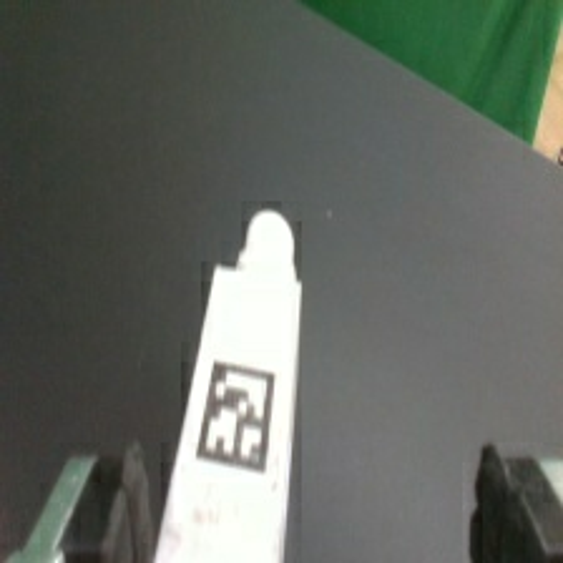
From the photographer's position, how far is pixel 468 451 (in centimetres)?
14.9

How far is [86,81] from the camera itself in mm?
264

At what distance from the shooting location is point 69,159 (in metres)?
0.228

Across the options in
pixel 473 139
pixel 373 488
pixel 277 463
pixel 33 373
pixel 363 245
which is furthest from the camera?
pixel 473 139

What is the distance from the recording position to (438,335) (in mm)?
172

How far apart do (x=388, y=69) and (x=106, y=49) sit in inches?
7.68

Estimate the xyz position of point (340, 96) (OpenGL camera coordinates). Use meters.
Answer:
(0.035, 0.064, -0.251)

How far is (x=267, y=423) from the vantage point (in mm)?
115

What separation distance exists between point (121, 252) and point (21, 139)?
9.7 centimetres

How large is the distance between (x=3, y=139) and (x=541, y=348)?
0.293 metres

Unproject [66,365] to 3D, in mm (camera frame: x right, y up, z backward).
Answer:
(-92, -21, -167)

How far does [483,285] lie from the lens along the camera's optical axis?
0.184 meters

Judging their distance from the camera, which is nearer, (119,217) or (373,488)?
(373,488)

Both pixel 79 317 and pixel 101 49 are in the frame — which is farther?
pixel 101 49

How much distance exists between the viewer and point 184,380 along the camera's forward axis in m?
0.163

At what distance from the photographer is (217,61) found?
27.1cm

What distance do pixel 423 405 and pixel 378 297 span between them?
3.6 cm

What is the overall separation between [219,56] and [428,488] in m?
0.207

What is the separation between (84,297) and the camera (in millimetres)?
183

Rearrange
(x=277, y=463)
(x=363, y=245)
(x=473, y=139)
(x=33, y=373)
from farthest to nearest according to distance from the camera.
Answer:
(x=473, y=139) → (x=363, y=245) → (x=33, y=373) → (x=277, y=463)

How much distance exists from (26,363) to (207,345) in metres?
0.094

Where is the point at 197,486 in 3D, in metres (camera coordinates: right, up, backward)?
(-0.024, -0.032, -0.108)

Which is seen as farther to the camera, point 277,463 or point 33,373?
point 33,373
